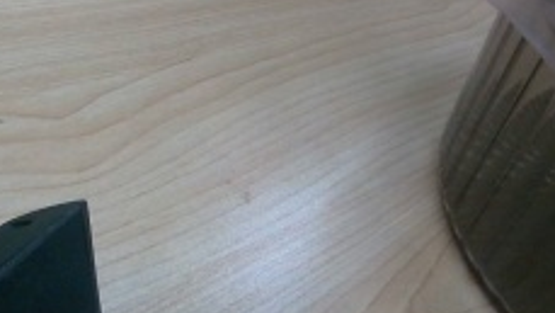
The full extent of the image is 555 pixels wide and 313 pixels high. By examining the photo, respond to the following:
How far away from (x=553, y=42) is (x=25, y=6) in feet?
0.642

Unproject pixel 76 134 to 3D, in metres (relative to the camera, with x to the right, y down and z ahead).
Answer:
(-0.065, -0.007, 0.174)

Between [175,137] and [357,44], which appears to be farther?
[357,44]

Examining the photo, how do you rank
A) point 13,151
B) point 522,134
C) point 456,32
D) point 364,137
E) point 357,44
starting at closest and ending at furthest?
point 522,134 → point 13,151 → point 364,137 → point 357,44 → point 456,32

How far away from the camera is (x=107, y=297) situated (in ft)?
0.443

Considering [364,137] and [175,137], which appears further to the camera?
[364,137]

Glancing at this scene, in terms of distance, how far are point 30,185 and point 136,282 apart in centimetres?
4.6

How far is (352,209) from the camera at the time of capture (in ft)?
0.571

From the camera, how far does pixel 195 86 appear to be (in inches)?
8.04

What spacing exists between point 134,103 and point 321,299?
9.7cm

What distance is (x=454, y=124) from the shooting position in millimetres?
182

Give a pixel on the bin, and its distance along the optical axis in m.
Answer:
[541,268], 0.138 m

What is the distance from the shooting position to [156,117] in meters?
0.187

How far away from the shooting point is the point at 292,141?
0.631 ft

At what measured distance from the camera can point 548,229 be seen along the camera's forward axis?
135 mm

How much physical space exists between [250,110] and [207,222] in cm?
5.7

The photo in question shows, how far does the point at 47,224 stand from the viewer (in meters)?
0.080

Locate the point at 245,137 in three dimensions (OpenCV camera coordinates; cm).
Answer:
(-1.1, -0.6, 18.9)
